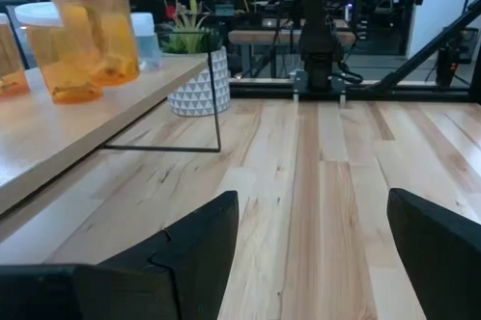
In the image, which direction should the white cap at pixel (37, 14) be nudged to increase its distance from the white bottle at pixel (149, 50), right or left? left
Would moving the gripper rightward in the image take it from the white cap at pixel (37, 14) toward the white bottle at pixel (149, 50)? yes
